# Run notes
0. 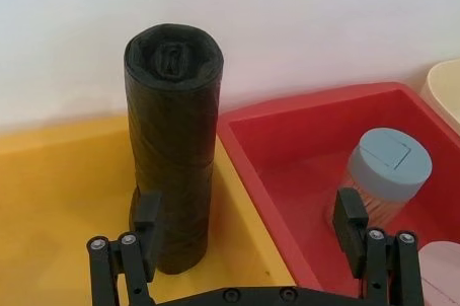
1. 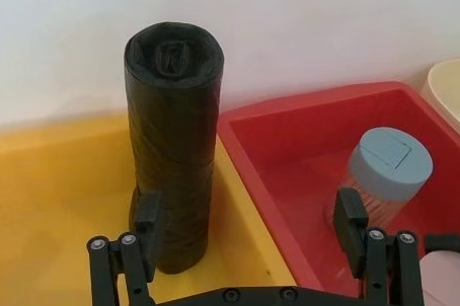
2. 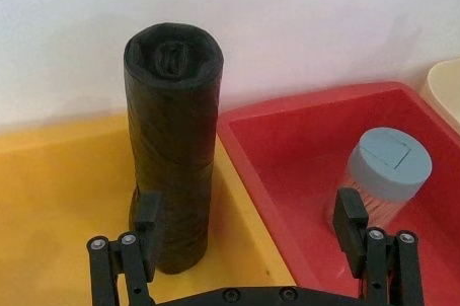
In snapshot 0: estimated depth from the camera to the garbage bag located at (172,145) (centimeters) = 18.5
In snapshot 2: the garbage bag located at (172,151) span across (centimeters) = 4.1
